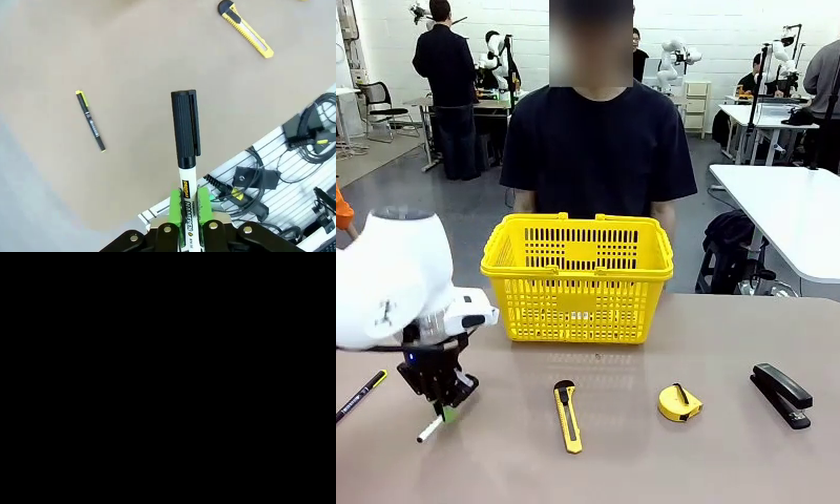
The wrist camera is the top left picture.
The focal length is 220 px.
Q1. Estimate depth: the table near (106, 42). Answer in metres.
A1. approximately 0.393 metres

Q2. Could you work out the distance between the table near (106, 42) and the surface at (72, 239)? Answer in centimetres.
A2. approximately 166.0 centimetres

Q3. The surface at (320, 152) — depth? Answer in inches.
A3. approximately 23.2 inches

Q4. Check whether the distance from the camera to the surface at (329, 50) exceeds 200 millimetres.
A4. yes

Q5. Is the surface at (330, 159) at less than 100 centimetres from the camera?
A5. yes

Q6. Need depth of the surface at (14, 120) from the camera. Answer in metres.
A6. approximately 0.430 metres

